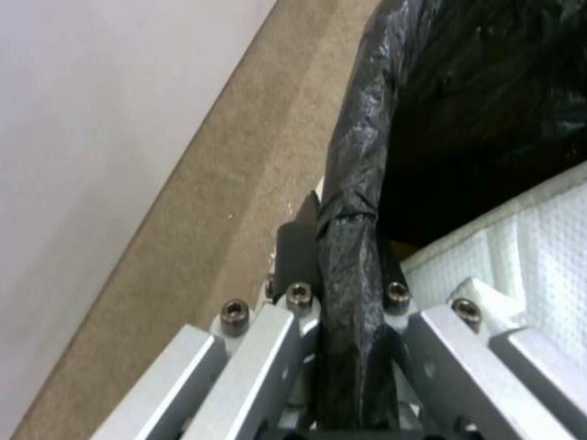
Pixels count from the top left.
pixel (76, 171) observed depth	373 millimeters
depth diff pixel (365, 192) - pixel (439, 364)	26 millimeters
pixel (47, 157) camera distance	332 millimeters
farthest of pixel (179, 81) and pixel (574, 298)	Pixel (179, 81)
line length pixel (179, 81) to pixel (47, 157)	228 millimeters
pixel (89, 292) depth value	459 millimeters
pixel (439, 364) distance from pixel (89, 292)	504 millimeters
